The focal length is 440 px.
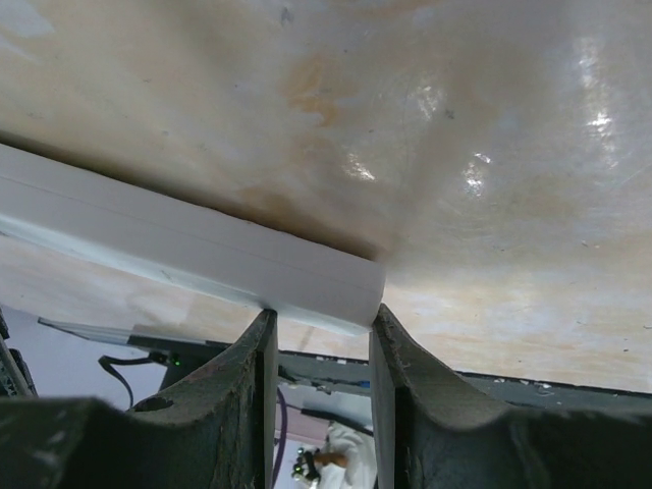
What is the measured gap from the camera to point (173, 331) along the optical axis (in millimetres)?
394

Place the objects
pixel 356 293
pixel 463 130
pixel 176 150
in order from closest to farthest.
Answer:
pixel 463 130 → pixel 176 150 → pixel 356 293

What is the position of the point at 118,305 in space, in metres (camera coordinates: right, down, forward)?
(-0.156, 0.046, 0.334)

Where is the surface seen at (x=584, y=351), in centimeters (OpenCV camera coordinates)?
(9.5, 4.0, 15.9)

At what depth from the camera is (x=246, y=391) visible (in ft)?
0.256

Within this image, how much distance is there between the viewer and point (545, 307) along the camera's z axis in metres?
0.126

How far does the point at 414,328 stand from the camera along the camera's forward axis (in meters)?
0.180

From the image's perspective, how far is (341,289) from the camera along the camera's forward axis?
0.109 metres

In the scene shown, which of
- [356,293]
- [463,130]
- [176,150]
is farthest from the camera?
[356,293]

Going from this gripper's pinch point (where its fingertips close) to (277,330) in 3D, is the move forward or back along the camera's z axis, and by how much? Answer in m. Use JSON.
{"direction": "back", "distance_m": 0.038}

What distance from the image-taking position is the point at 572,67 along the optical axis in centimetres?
4.9

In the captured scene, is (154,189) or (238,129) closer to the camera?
(238,129)

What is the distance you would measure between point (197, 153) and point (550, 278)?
8.7 centimetres

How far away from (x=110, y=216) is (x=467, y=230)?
82 millimetres

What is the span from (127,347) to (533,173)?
60.2 cm

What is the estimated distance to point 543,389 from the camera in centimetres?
22.6

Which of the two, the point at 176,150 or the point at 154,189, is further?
the point at 154,189

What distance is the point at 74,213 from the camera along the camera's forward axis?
0.345 feet

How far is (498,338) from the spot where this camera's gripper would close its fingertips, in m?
0.071

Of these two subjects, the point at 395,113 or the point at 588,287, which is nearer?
the point at 395,113

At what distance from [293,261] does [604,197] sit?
67mm

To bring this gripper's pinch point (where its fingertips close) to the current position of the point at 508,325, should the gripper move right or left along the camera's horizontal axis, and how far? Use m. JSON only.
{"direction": "right", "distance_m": 0.063}

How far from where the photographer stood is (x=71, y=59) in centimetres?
7.0

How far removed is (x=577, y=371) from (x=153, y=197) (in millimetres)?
185

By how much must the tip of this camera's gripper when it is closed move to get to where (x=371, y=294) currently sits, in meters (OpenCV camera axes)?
(0.011, -0.009, -0.040)

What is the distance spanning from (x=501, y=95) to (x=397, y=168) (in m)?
0.023

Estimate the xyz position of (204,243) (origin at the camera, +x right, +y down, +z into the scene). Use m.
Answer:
(-0.030, 0.000, 0.108)
